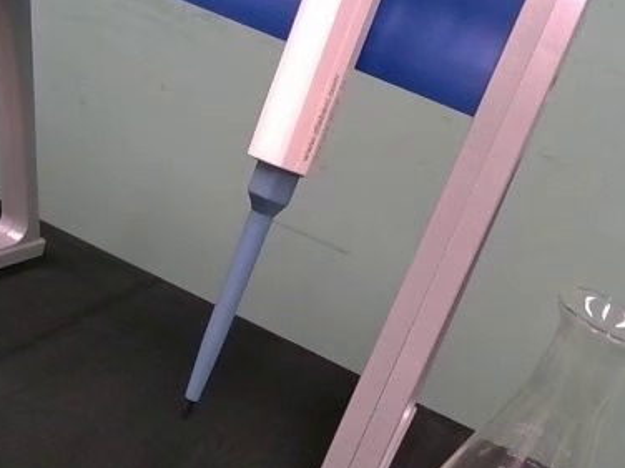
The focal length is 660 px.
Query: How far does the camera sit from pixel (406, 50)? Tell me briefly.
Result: The depth is 25.5 cm.
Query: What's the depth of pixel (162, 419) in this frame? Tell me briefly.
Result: Pixel (162, 419) sits about 34.8 cm away.
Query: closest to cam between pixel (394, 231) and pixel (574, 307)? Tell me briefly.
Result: Looks like pixel (574, 307).
